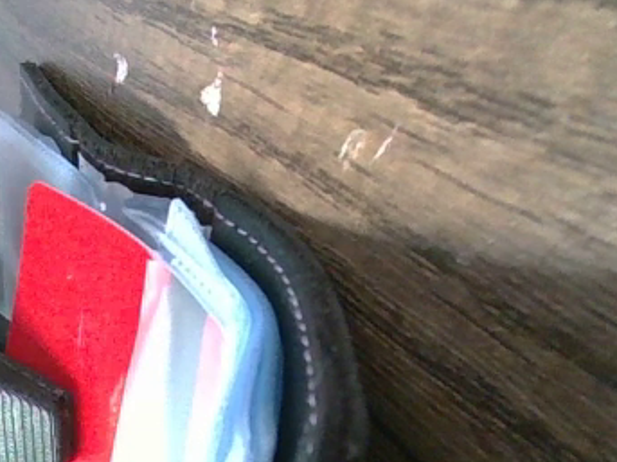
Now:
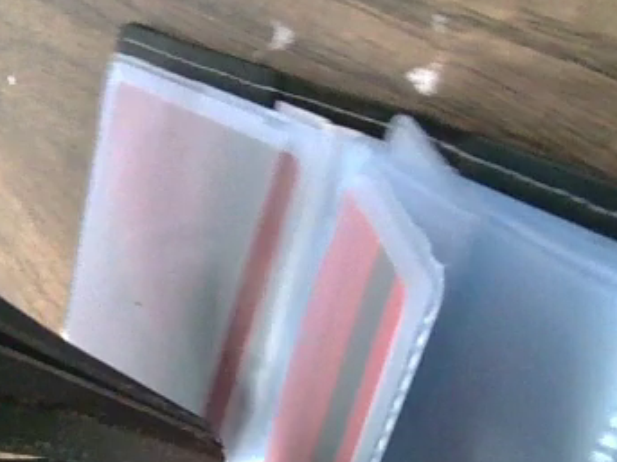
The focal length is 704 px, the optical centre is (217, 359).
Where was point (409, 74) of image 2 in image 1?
[202, 95]
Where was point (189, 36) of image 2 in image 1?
[71, 78]
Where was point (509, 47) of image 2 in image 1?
[263, 53]
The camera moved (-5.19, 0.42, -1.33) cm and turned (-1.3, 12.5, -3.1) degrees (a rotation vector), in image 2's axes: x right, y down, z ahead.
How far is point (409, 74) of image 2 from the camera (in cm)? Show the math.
Same point in image 1: (202, 95)
Lens distortion: small
Corrected for the turn = (202, 95) rotated by (1.3, -12.5, 3.1) degrees = (60, 64)
Disparity in x = 60 - 409 = -349 px
Pixels from centre = 60 - 217 = -157 px
Depth = (focal length × move right - pixels from centre × move ahead) / disparity = (704 × (-5.19) - (-157) × (-1.33)) / (-349) = (-3653.76 - 208.81) / (-349) = -3862.57 / (-349) = 11.1 cm
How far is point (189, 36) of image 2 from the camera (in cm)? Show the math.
Same point in image 1: (71, 78)
Lens distortion: small
Corrected for the turn = (71, 78) rotated by (1.3, -12.5, 3.1) degrees = (-84, 26)
Disparity in x = -84 - 189 = -273 px
Pixels from centre = -84 - 217 = -301 px
Depth = (focal length × move right - pixels from centre × move ahead) / disparity = (704 × (-5.19) - (-301) × (-1.33)) / (-273) = (-3653.76 - 400.33) / (-273) = -4054.09 / (-273) = 14.9 cm
